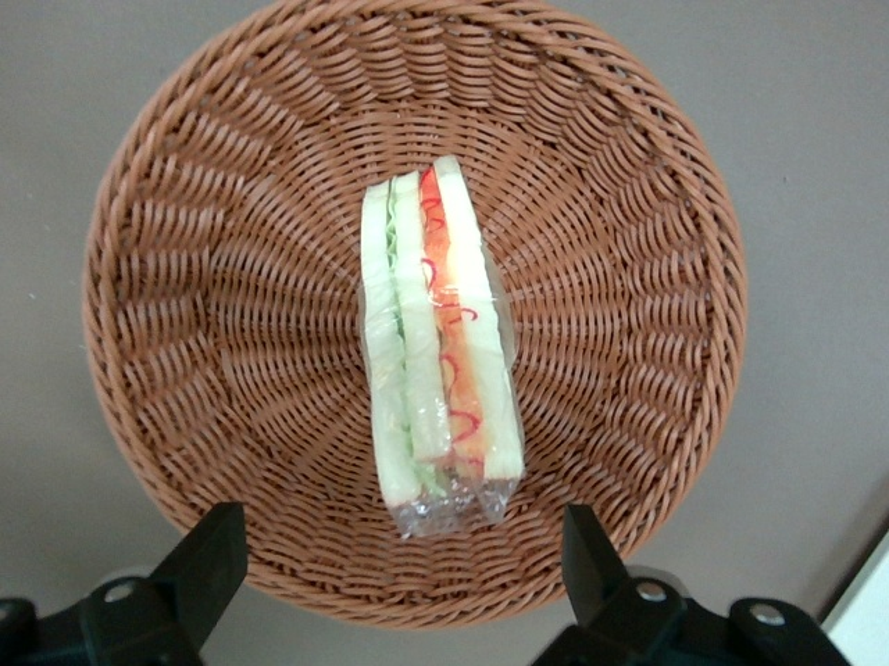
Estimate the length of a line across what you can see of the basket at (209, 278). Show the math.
True size ~ 29.0 cm
Edge pixels: (84, 314), (745, 314)
Size in pixels = 745 - 84 = 661 px
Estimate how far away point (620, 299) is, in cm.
27.6
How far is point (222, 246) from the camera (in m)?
0.274
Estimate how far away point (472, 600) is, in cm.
26.2
